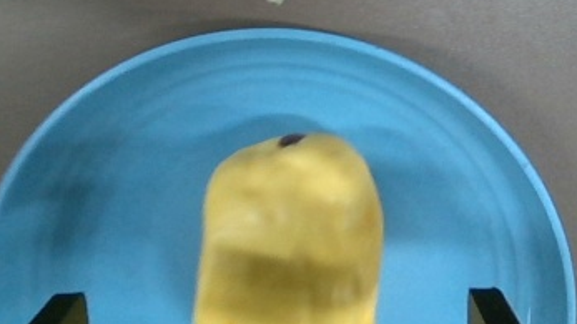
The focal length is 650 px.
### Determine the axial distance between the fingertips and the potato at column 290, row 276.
Around 26 mm to go.

